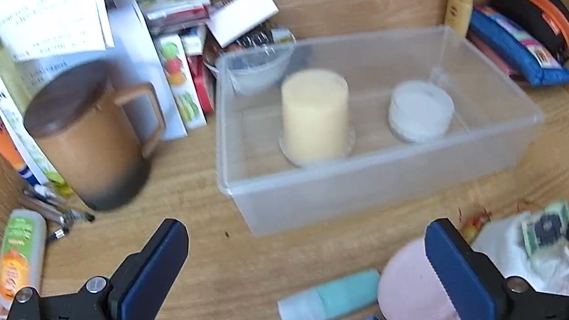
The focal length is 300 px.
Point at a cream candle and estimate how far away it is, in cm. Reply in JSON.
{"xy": [315, 116], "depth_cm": 22.4}
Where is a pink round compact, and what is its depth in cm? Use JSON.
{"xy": [407, 291], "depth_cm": 14.8}
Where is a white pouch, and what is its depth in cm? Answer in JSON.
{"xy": [521, 252], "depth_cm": 13.4}
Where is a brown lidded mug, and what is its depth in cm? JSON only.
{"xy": [87, 136], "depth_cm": 18.2}
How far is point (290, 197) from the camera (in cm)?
18.6
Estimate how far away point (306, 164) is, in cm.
25.7
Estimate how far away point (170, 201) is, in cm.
24.5
